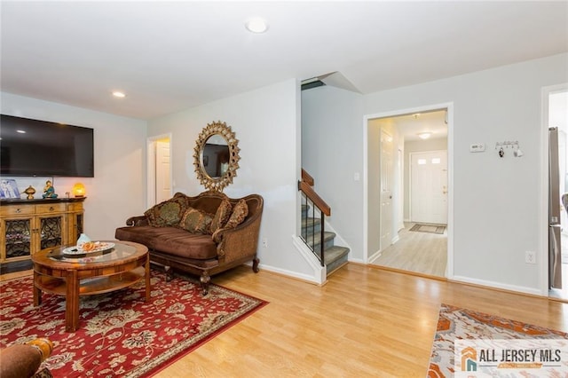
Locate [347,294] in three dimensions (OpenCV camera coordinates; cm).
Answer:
(66, 110, 275)

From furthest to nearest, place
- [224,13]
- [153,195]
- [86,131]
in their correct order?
[153,195]
[86,131]
[224,13]

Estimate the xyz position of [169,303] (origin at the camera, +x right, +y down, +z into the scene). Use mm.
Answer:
(-1104, 1095, 2523)

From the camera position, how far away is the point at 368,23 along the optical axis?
6.70 feet

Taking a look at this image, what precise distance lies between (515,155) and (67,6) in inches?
165

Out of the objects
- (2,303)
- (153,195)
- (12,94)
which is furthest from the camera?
(153,195)

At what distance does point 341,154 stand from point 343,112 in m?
0.63

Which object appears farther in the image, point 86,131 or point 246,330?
point 86,131

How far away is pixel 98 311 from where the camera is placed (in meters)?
2.32

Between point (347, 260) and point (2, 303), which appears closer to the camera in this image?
point (2, 303)

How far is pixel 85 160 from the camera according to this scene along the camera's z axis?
14.5 ft

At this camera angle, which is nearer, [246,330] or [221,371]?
[221,371]

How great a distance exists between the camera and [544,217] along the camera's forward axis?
104 inches

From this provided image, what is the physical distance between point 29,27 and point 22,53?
26.2 inches

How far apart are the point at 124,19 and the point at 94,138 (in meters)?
3.39

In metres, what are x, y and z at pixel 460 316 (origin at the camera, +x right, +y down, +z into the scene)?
(1.52, 1.10, 2.26)

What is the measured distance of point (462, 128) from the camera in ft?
9.96

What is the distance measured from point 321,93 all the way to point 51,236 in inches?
179

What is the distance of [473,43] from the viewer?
2328 millimetres

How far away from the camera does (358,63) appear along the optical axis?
2746 millimetres

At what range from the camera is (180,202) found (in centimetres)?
406

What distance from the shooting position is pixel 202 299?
2604 millimetres

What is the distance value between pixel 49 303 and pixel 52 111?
10.5ft
